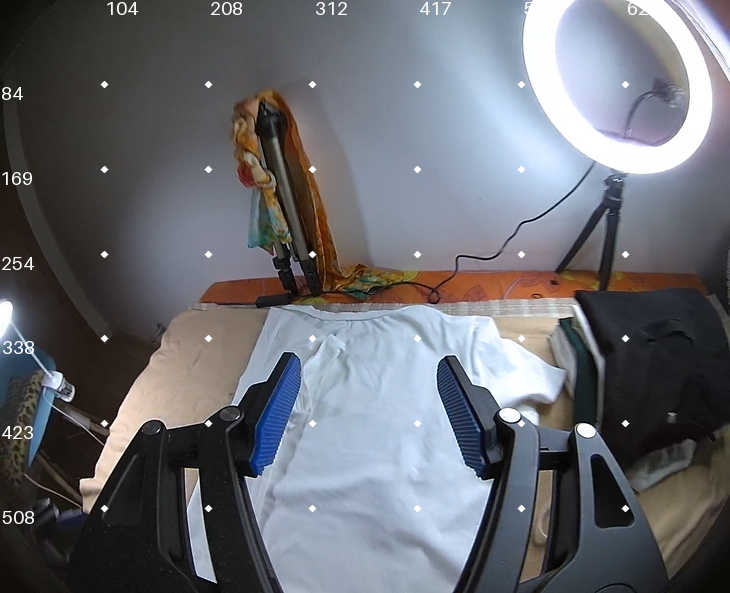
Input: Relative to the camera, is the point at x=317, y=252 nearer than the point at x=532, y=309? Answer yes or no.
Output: No
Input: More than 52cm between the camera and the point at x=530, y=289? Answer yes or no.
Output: No
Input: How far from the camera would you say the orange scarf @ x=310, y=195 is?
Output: 36.8cm
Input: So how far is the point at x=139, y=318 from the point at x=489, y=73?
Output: 128.4cm
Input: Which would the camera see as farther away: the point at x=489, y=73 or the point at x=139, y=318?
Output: The point at x=139, y=318
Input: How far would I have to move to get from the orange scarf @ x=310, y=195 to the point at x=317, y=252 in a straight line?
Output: 9.1cm
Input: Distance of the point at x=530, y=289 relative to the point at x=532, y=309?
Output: 7.1cm
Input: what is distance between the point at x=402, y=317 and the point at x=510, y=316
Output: 14.6cm
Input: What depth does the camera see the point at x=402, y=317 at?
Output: 37.2cm
